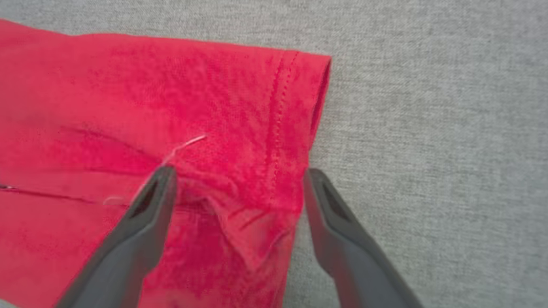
Measured point to point, the spot at (176, 132) and the garment seen at (70, 108) are 5.6 cm apart.
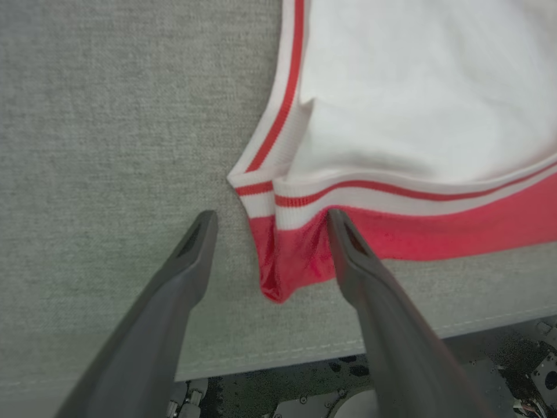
Measured point to point, the garment seen at (442, 115) and the spot at (205, 128) are 9.5 cm apart.
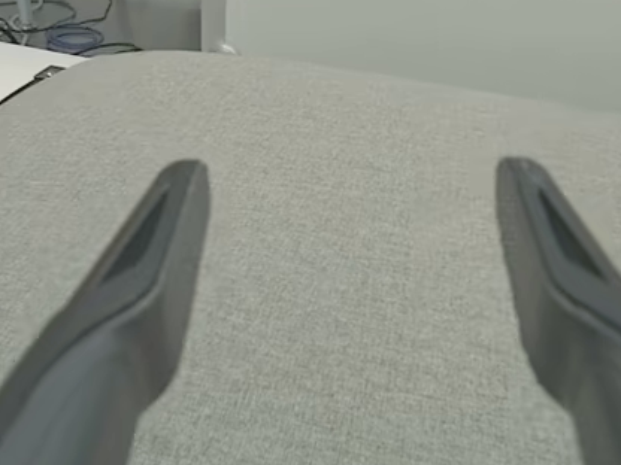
Measured point to point, the spot at (375, 243) and the spot at (226, 45) are 55.2 cm apart.
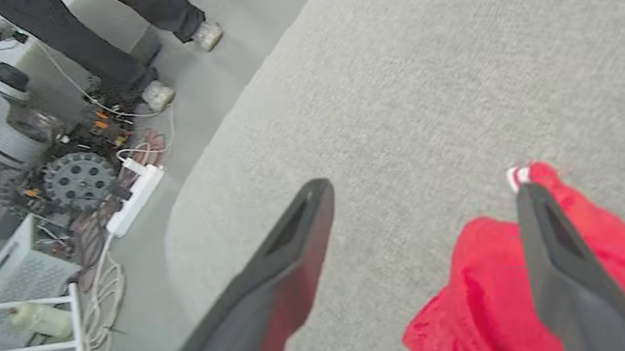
Measured point to point, the spot at (239, 294) and the spot at (72, 167) are 222.9 cm apart.
